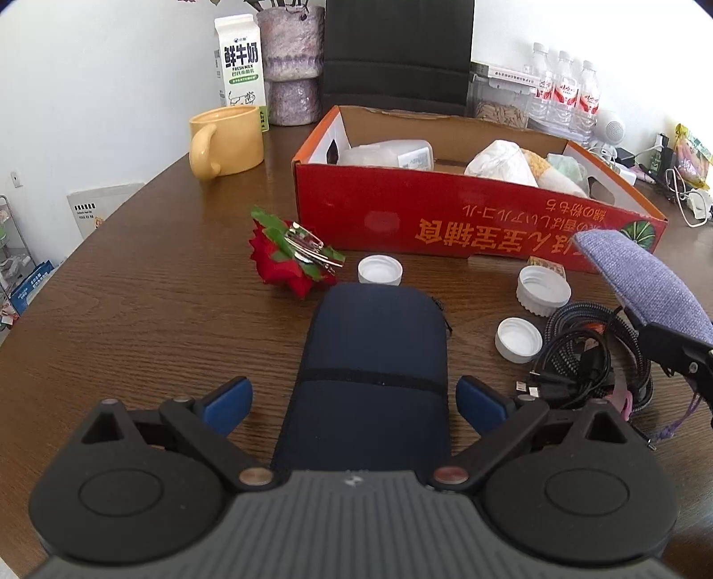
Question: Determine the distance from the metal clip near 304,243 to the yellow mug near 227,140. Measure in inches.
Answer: 9.7 inches

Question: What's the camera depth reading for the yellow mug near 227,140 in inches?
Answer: 13.8 inches

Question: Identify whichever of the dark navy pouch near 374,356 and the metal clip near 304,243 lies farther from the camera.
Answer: the metal clip

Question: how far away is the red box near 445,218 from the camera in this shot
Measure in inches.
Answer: 8.9 inches

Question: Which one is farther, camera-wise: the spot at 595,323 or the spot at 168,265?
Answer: the spot at 168,265

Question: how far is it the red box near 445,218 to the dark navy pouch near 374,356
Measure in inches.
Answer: 5.0 inches

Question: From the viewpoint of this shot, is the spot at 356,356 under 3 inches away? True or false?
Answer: false

